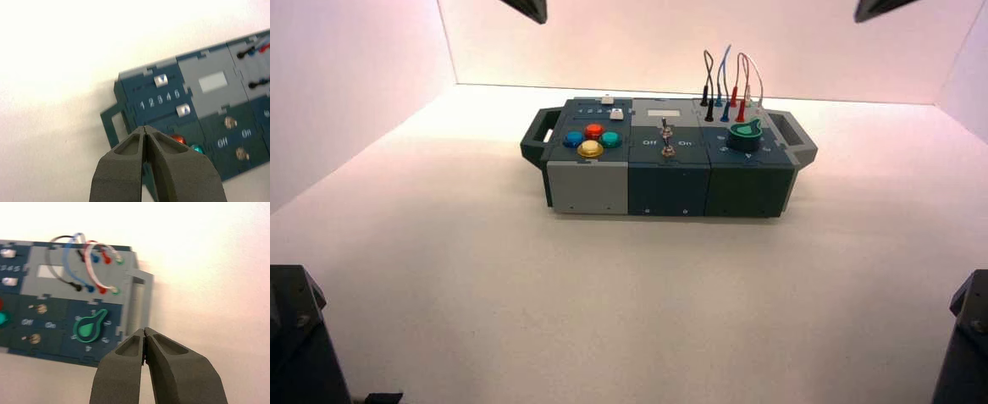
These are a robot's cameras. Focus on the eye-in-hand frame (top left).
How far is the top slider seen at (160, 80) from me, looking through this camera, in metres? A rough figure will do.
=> 0.29 m
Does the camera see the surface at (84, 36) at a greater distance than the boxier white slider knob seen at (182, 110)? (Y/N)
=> Y
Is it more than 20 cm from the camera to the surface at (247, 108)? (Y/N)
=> Y
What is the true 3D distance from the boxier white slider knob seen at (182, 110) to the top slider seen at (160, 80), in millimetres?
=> 57 mm
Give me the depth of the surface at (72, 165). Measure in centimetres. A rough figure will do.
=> 34 cm
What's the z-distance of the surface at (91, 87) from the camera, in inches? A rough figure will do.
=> 14 in
